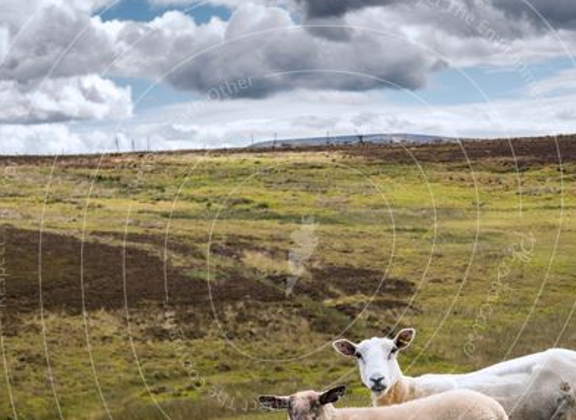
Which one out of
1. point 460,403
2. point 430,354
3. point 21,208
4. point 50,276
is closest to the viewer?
point 460,403

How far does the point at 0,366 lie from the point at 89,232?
74.6 ft

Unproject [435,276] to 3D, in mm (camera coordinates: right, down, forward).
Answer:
(9804, 4416, 64930)

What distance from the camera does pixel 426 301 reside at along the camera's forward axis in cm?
5669

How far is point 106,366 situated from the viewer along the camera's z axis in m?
47.0

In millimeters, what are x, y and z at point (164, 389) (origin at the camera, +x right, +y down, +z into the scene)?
(-5550, 8051, 43475)

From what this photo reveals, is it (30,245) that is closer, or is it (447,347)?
(447,347)

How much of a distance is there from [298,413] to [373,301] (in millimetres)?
47413

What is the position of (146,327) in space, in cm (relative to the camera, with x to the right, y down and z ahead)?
(-770, 642, 5312)

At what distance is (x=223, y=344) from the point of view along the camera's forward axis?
179ft

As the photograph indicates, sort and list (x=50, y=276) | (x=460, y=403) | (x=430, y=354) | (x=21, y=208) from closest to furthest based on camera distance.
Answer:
(x=460, y=403) → (x=430, y=354) → (x=50, y=276) → (x=21, y=208)

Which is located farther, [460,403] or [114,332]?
[114,332]

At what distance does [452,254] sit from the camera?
231ft

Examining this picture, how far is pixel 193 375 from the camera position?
4435 cm

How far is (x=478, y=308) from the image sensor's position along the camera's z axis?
55027 mm

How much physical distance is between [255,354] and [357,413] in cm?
3799

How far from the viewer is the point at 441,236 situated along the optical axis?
252 feet

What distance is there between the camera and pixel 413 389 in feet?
41.7

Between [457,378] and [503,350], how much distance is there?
3174 cm

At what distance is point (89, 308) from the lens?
53.3 metres

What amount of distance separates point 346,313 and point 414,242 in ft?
73.7

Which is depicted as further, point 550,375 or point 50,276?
point 50,276

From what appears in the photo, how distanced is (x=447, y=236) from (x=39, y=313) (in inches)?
1388
